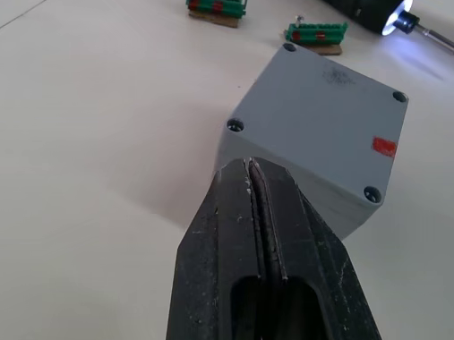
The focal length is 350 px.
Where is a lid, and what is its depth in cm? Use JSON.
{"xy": [321, 106], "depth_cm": 16.1}
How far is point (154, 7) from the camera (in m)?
0.281
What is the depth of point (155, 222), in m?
0.173
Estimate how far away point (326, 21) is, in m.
0.303
